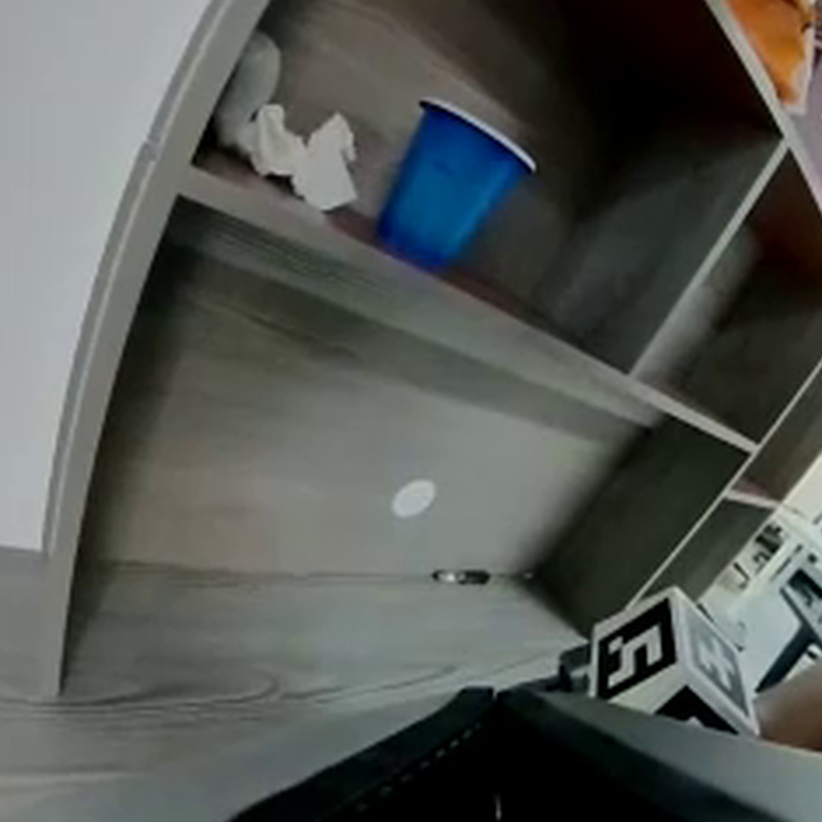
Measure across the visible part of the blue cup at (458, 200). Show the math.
True span ≈ 5.7 cm
Edge pixels: (400, 166), (491, 219)
Span in pixels = √((491 − 400)² + (219 − 166)²) = 105 px
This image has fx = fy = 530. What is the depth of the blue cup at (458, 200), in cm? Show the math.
Distance = focal length × true span / span in pixels = 530 × 5.7 / 105 = 28.8 cm
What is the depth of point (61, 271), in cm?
25.7
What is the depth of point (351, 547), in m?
0.522
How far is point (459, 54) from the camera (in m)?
0.303
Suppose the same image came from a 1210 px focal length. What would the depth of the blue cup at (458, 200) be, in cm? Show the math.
Distance = focal length × true span / span in pixels = 1210 × 5.7 / 105 = 65.7 cm
